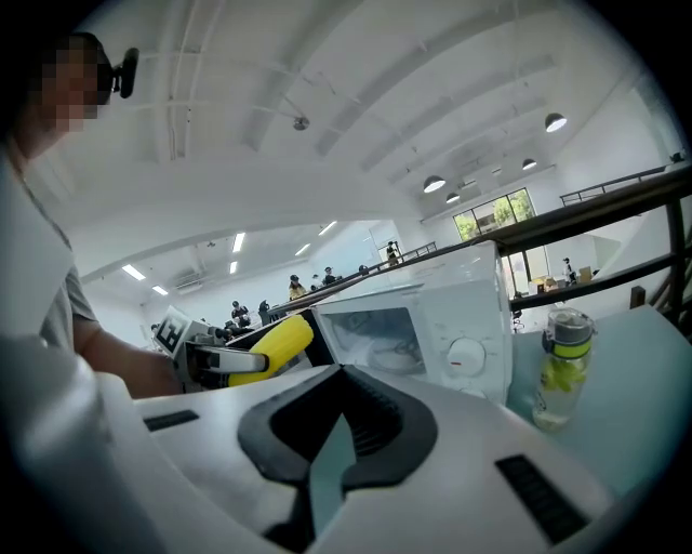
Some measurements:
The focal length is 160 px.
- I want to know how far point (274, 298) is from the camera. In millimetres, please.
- 4984 millimetres
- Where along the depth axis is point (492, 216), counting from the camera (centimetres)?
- 428.9 centimetres
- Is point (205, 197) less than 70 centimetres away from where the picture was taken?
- No
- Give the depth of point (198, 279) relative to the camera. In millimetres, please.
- 4388 millimetres
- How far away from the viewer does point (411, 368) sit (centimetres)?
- 32.1 centimetres
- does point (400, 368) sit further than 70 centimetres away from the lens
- No
